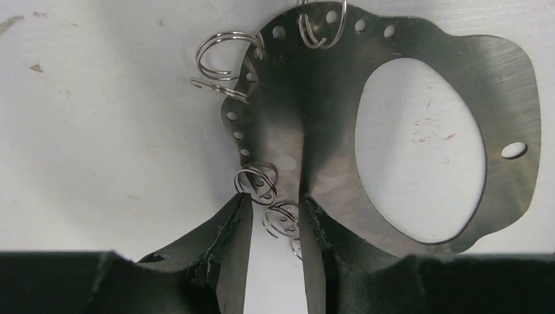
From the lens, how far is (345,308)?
0.179ft

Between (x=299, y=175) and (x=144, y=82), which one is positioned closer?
(x=144, y=82)

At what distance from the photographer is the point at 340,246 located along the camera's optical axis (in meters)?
0.081

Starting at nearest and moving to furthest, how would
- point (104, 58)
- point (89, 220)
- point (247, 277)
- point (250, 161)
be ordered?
1. point (104, 58)
2. point (250, 161)
3. point (89, 220)
4. point (247, 277)

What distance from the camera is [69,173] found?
16.3 cm

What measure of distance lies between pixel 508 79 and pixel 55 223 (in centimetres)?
25.5

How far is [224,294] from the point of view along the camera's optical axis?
7.3 cm

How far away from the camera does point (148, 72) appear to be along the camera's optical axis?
0.118 m

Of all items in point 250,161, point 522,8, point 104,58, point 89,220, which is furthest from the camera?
point 89,220

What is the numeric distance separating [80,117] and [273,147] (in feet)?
0.287

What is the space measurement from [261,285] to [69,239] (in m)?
0.140

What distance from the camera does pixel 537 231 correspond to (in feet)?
0.502

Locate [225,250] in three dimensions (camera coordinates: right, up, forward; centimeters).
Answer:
(-1.3, -2.4, 7.8)

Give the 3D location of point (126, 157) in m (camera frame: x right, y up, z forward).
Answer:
(-0.074, 0.000, 0.150)

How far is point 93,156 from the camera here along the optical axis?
6.00 inches

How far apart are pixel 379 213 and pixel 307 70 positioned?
8.7 cm

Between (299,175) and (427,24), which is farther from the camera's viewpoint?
(299,175)

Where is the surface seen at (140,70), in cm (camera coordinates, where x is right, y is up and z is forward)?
(-5.3, 3.3, 11.7)

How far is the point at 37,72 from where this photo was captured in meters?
0.123

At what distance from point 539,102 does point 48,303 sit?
144 millimetres

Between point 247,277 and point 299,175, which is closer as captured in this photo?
point 299,175

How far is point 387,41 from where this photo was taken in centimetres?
10.0
